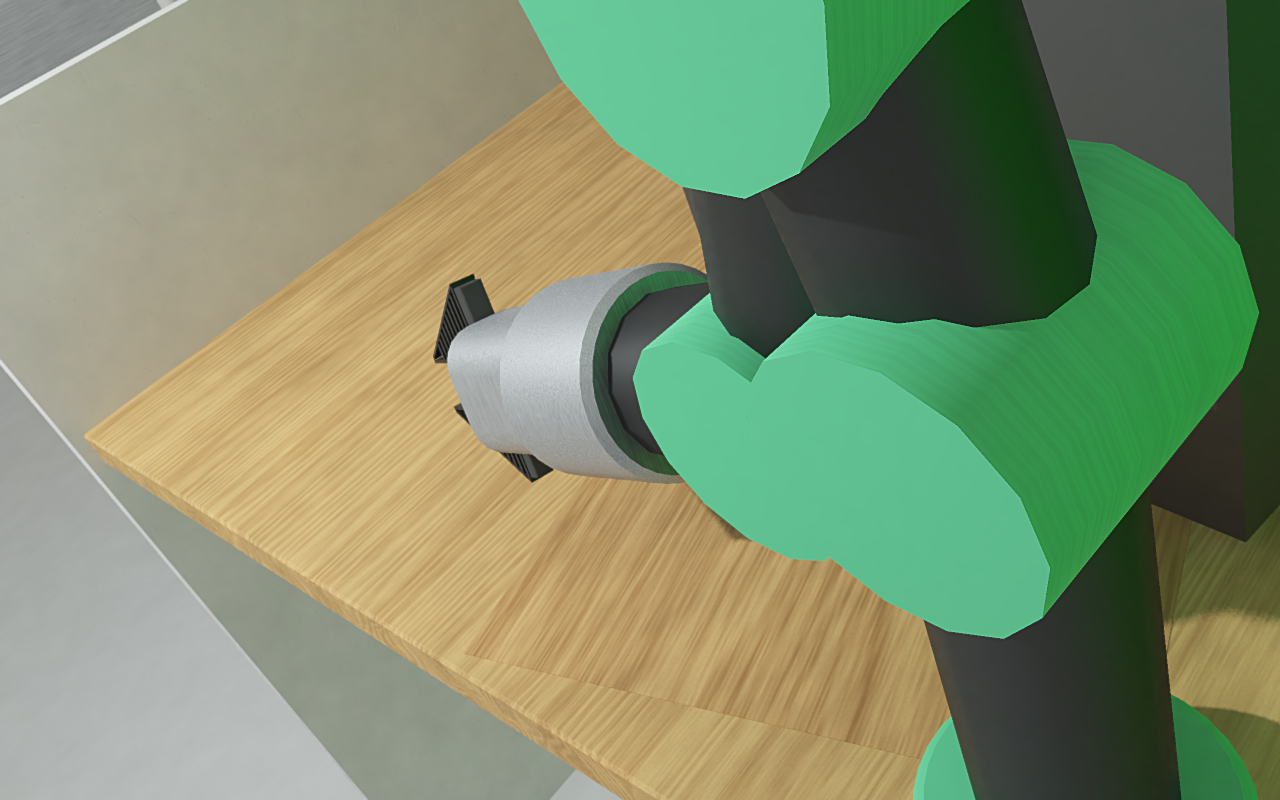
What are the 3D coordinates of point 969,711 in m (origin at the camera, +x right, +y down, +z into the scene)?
(0.085, 0.080, 0.290)

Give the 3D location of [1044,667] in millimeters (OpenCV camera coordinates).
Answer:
(93, 62, 261)

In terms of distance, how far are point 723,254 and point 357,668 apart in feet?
2.959

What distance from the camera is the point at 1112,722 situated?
10.79 inches

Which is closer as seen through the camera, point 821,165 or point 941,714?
point 821,165

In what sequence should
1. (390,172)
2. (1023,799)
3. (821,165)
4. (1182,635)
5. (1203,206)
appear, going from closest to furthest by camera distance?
(821,165), (1203,206), (1023,799), (1182,635), (390,172)

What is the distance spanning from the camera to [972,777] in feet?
1.061

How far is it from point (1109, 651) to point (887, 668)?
0.609ft

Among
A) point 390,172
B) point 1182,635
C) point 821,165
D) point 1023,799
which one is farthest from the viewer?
point 390,172

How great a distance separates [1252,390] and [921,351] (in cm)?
24.5

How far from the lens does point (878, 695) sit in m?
0.431

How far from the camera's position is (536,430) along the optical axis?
392 millimetres

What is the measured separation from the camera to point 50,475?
7.682 feet

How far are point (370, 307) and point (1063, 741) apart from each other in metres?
0.662

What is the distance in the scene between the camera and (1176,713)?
1.140 feet

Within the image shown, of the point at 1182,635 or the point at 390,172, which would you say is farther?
the point at 390,172

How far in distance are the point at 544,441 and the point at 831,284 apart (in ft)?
0.630

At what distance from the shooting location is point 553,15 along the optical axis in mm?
207

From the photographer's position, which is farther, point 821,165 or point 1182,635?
point 1182,635

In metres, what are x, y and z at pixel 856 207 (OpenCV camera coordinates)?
(0.039, -0.034, 0.202)

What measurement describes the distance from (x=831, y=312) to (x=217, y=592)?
83.8 cm

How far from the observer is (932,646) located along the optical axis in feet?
0.961

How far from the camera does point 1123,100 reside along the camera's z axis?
352 mm
